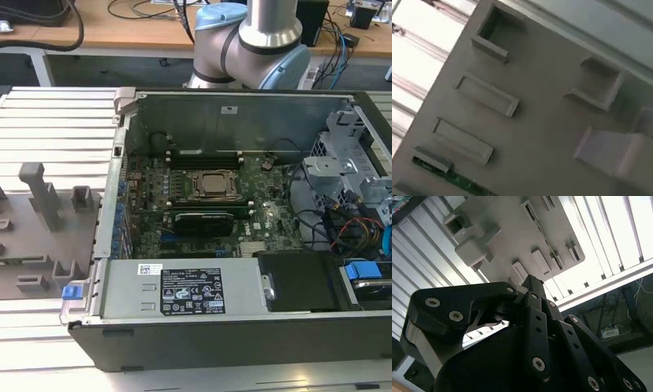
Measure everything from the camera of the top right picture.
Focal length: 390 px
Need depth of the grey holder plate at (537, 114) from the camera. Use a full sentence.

The distance from the camera to the grey holder plate at (537, 114) is 13.8 in.

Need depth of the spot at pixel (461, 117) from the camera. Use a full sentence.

The distance from the camera to the spot at pixel (461, 117) is 13.6 in.

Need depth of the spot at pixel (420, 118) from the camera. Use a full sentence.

The distance from the camera to the spot at pixel (420, 118) is 13.5 in.

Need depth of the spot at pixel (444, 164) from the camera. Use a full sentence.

The distance from the camera to the spot at pixel (444, 164) is 12.8 in.

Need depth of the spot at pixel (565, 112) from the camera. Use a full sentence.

The distance from the camera to the spot at pixel (565, 112) is 13.9 in.

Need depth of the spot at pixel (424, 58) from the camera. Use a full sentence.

The distance from the camera to the spot at pixel (424, 58) is 13.9 in.

